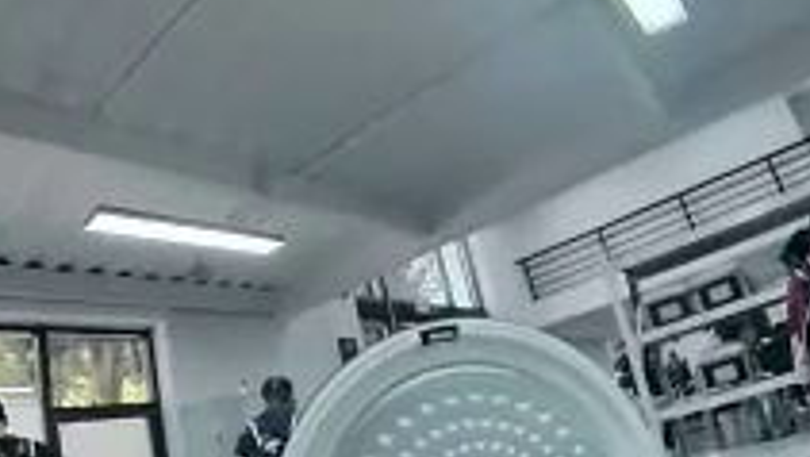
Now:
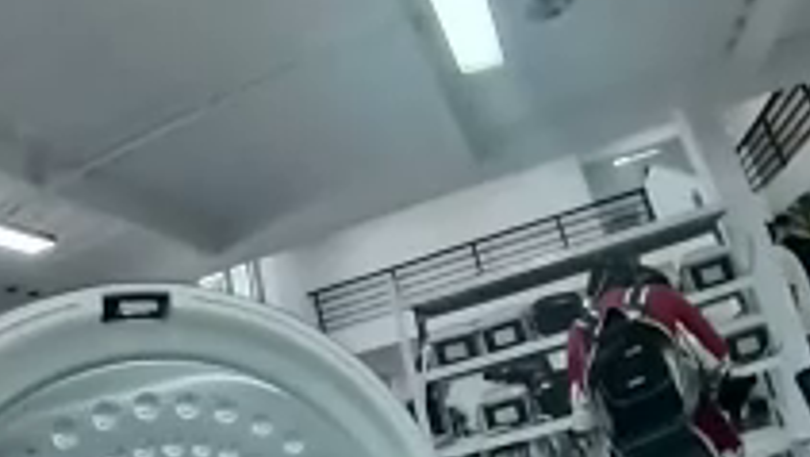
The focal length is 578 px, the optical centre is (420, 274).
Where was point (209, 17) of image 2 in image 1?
[396, 23]
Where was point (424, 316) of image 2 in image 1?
[635, 278]
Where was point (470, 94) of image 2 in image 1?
[656, 52]
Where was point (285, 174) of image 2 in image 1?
[486, 154]
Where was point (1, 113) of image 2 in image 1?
[223, 136]
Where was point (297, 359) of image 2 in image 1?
[547, 353]
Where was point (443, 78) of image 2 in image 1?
[627, 42]
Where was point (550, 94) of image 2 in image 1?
[739, 40]
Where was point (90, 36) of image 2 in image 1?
[292, 58]
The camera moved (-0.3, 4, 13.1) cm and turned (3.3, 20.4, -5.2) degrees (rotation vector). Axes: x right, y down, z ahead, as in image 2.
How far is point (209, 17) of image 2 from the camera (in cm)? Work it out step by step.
Match in image 1: (396, 23)
Lens distortion: too large to triangulate
Depth by eye ≈ 210.6 cm
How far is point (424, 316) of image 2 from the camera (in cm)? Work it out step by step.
Match in image 1: (635, 278)
Lens distortion: small
With the camera's turn undone = (635, 278) rotated by (-3.3, -20.4, 5.2) degrees = (418, 320)
Disparity in x = 418 - 424 = -6 px, too small to triangulate
Depth by eye ≈ 345.8 cm
